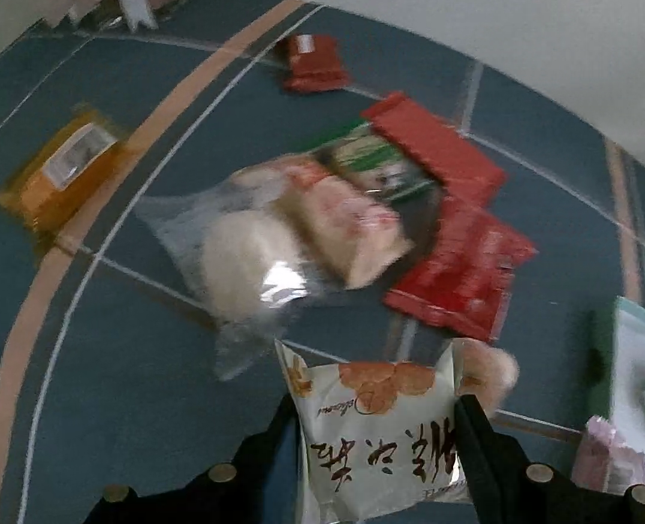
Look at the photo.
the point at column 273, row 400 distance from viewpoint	0.18 m
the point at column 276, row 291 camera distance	0.17 m
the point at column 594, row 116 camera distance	0.35 m
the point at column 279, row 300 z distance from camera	0.18 m
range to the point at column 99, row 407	0.17 m
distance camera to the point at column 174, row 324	0.19 m
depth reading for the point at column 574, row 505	0.05 m
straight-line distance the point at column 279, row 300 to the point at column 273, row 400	0.05 m
